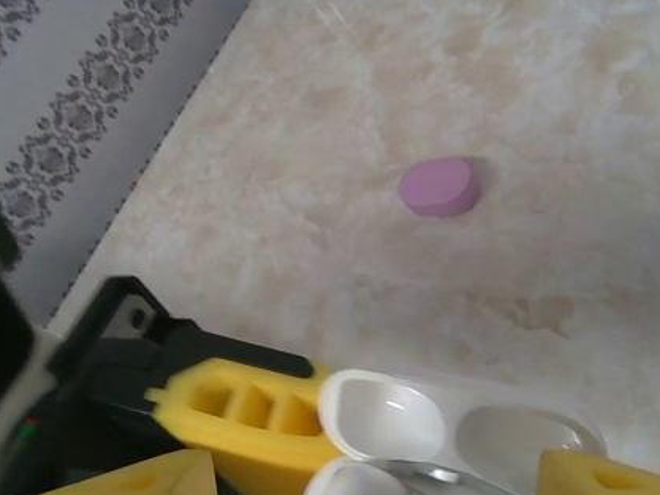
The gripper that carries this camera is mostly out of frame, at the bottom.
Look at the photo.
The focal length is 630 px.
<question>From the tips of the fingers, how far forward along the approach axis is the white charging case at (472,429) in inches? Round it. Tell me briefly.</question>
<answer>Around 1 inch to go.</answer>
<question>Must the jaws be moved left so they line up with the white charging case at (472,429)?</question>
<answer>No</answer>
